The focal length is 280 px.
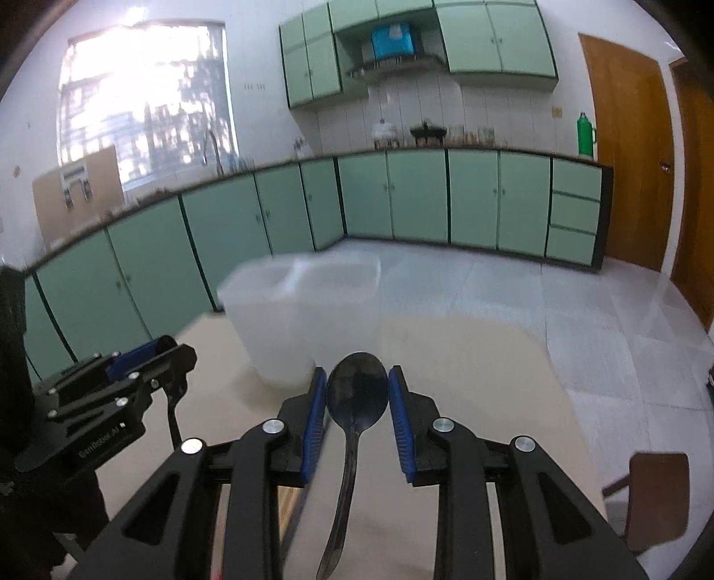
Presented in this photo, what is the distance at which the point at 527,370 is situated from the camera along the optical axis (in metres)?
0.266

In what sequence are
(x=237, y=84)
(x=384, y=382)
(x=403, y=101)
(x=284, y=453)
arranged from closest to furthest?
1. (x=284, y=453)
2. (x=384, y=382)
3. (x=237, y=84)
4. (x=403, y=101)

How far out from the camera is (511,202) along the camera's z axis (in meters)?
1.538

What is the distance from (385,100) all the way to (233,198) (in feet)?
5.818

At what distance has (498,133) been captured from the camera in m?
1.727

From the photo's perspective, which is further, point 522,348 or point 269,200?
point 269,200

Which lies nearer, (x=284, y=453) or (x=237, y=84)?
(x=284, y=453)

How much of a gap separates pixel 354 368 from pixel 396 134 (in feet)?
7.795

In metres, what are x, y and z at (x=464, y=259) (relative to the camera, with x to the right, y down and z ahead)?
(0.745, -0.306, 1.785)

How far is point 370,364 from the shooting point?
0.410 feet

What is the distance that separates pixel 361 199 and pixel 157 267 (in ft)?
5.369

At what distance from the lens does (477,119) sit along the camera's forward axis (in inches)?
69.06

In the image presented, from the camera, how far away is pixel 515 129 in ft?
5.352

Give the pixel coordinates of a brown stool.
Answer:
(656, 491)

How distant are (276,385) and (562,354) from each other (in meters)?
1.113

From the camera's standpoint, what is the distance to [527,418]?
213 millimetres

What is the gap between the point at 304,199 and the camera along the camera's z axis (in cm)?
188.1

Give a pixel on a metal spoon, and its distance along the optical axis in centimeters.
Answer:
[357,395], 11.7 centimeters

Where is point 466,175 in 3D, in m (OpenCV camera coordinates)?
(0.744, -0.876, 1.617)
